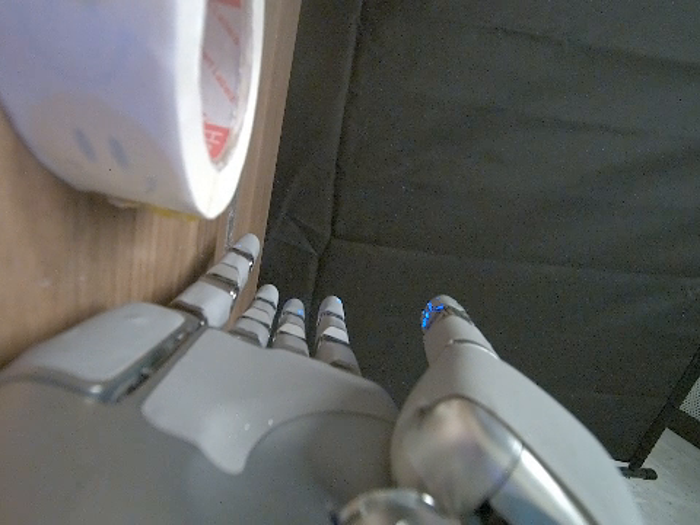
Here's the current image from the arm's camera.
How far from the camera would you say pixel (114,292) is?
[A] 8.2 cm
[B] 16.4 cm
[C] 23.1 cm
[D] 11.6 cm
[A]
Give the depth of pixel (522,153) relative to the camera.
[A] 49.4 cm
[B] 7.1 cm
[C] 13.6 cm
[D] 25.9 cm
[A]
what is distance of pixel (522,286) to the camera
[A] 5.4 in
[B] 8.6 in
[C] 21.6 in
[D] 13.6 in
[C]
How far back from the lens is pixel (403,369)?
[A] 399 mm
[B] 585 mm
[B]
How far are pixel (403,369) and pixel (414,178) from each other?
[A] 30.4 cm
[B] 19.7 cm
[A]
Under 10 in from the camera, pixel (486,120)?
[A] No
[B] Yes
[A]
